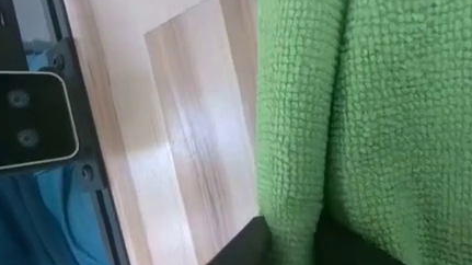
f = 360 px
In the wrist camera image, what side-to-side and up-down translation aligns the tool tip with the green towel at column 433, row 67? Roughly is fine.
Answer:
30 mm right; 49 mm up.
